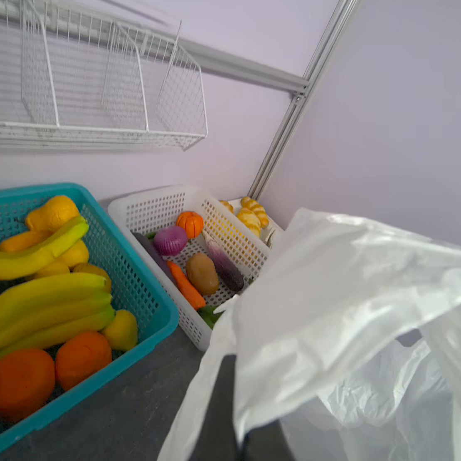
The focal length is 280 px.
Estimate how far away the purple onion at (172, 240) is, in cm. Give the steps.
Real size ~ 7.2 cm
Edges: (154, 246), (186, 236)
Size in the image = sqrt((186 - 154)**2 + (246 - 236)**2) = 34 px
Distance = focal length * real size / size in the image = 280 * 7.2 / 34 = 59.3 cm
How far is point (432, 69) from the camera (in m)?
0.620
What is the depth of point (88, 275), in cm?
40.1
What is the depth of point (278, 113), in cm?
82.8
